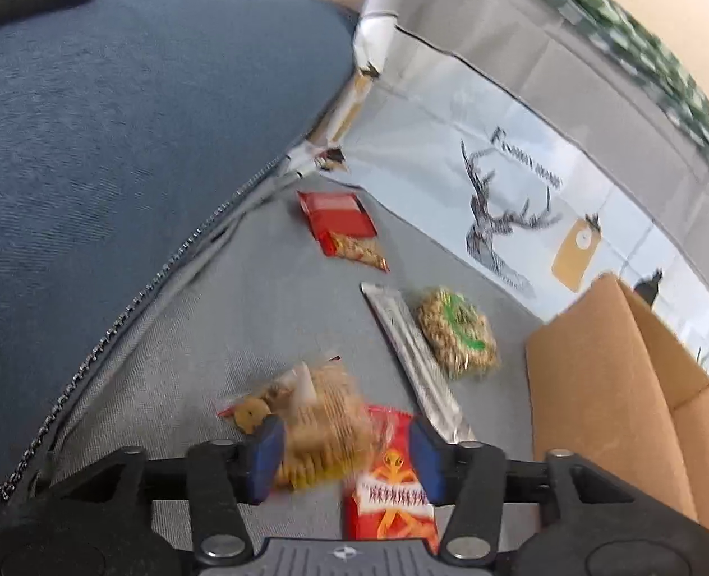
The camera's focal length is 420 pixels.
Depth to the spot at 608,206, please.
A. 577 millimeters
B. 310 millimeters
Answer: A
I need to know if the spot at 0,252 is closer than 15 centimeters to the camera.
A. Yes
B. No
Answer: A
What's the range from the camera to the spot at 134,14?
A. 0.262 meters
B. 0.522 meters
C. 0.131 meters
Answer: C
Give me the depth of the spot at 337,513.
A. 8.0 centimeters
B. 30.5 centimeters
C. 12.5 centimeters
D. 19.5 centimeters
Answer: D
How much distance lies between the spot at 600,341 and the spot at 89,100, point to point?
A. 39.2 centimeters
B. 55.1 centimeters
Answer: A
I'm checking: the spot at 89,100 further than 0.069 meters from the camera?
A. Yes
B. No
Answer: A
